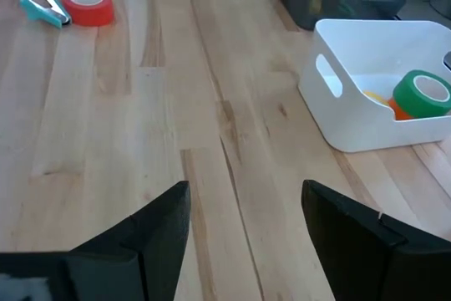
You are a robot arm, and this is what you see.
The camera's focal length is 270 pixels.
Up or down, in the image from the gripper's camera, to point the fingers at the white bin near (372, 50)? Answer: up
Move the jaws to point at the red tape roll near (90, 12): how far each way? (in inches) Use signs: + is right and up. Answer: [-7.5, 4.0]
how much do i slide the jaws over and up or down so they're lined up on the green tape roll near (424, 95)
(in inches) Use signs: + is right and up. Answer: [8.3, 0.3]
